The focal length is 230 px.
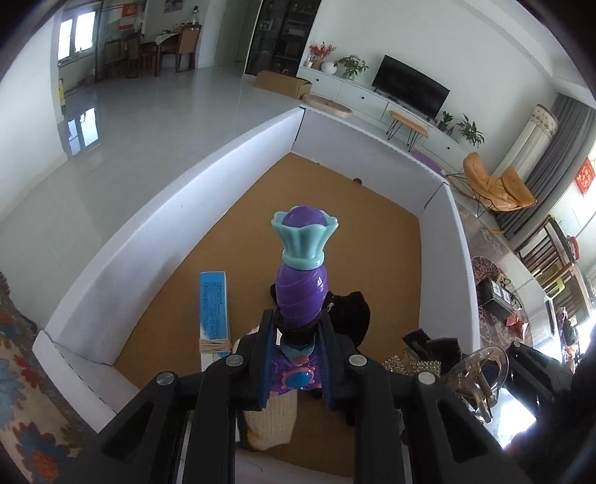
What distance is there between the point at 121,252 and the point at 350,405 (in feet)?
0.521

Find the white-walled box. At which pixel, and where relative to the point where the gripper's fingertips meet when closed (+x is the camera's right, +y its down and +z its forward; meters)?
[178,208], offset (-0.095, -0.077, 0.041)

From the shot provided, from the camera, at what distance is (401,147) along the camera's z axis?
7.098ft

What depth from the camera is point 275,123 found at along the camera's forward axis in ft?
0.904

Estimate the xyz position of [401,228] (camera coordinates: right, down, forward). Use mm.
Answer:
(192, -54, 370)

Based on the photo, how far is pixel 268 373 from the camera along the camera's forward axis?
0.078m

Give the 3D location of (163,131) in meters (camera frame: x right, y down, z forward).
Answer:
(-0.966, -0.954, 1.333)

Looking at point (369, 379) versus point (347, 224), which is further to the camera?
point (347, 224)

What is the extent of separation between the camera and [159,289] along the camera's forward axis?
0.200 meters

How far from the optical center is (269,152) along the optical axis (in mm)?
314

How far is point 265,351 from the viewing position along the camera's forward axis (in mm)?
86

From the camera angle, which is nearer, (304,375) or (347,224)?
(304,375)

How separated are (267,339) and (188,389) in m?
0.040

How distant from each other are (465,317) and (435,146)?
292.2cm

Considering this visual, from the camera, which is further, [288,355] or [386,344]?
[386,344]

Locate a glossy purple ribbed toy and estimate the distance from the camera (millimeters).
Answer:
[301,294], 91 millimeters

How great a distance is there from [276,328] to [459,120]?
325.5 centimetres

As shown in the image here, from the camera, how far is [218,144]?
135.7 centimetres

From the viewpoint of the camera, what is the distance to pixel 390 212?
1.268 ft
